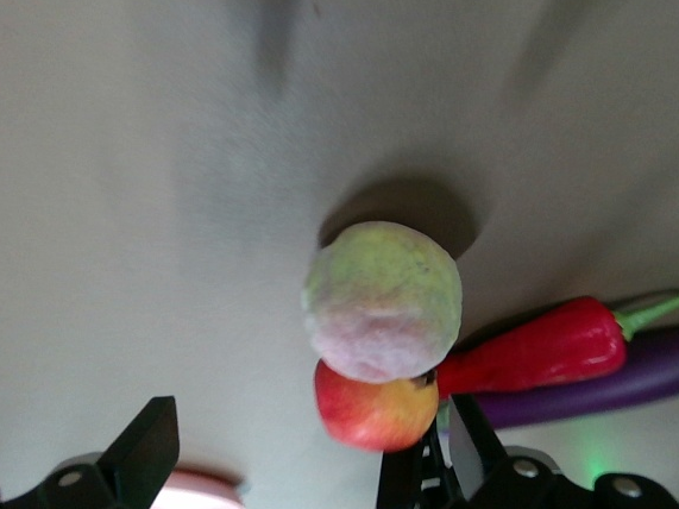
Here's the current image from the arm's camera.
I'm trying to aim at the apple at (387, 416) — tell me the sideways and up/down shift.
I'd say 1.4 inches to the right and 2.3 inches down.

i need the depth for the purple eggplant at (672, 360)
Roughly 10.9 inches from the viewpoint.

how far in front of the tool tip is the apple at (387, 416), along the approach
3.8 inches forward.

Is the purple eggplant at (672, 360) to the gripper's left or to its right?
It's right for the purple eggplant at (672, 360).

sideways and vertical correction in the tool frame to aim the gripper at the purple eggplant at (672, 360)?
In the gripper's frame, pointing the fingers straight at the purple eggplant at (672, 360) calls for a shift of 8.3 inches to the right and 1.2 inches down.

